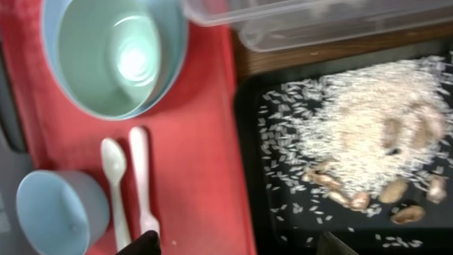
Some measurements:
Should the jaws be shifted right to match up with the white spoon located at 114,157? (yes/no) No.
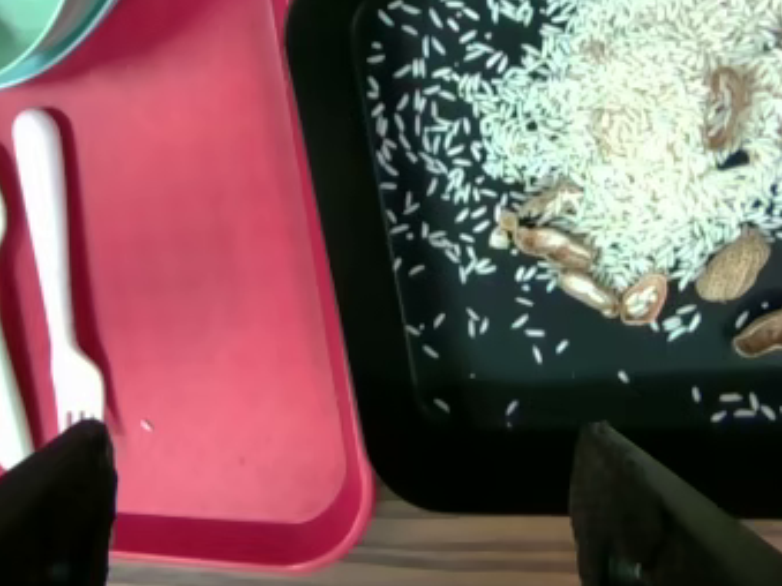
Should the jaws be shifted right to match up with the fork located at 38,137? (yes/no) No.
